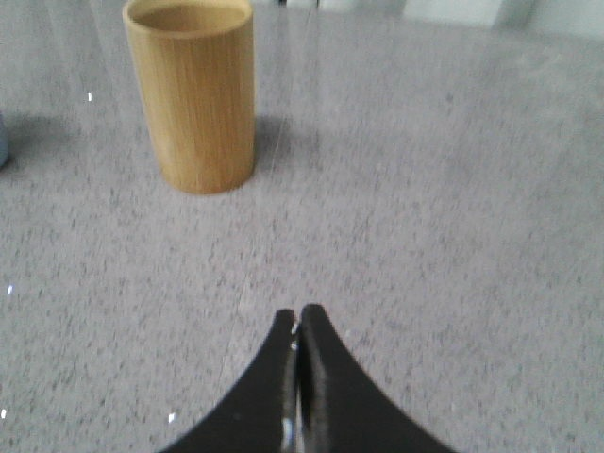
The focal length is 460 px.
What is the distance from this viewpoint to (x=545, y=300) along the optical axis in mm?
315

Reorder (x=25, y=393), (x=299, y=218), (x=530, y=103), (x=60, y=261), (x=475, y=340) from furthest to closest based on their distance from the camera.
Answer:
(x=530, y=103) → (x=299, y=218) → (x=60, y=261) → (x=475, y=340) → (x=25, y=393)

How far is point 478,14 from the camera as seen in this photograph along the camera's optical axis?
0.629 m

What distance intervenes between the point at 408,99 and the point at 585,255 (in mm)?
231

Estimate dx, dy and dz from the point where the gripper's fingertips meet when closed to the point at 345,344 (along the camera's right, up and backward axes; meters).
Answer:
(0.025, -0.046, -0.162)

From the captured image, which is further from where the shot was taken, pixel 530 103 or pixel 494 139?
pixel 530 103

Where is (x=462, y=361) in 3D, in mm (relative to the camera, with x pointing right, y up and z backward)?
(98, -88, -280)

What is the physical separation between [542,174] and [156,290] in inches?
13.28

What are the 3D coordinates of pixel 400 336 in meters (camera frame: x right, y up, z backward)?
(0.063, -0.075, -0.290)

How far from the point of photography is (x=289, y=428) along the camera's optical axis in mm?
66

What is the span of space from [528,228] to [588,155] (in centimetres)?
13.6

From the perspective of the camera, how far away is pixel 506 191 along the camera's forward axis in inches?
15.50

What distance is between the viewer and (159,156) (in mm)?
357

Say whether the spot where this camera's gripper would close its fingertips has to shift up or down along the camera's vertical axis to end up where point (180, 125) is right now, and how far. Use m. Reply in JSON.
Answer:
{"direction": "up", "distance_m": 0.093}

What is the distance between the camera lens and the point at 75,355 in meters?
0.269

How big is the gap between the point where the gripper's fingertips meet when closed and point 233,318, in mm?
184

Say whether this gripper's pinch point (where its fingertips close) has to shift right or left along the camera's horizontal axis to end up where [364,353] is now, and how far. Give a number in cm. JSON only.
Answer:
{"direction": "right", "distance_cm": 3.7}

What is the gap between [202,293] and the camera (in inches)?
11.96

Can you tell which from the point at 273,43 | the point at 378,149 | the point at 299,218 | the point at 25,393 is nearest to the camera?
the point at 25,393

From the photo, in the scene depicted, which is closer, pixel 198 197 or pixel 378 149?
pixel 198 197

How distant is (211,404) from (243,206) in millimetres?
154

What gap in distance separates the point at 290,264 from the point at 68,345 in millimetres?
144

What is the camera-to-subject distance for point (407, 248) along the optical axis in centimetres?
34.2

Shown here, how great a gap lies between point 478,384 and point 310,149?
23.6 centimetres

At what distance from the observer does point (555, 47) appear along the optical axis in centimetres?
59.7

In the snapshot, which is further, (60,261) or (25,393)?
(60,261)

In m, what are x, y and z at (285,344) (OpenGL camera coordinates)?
(-0.003, -0.025, -0.092)
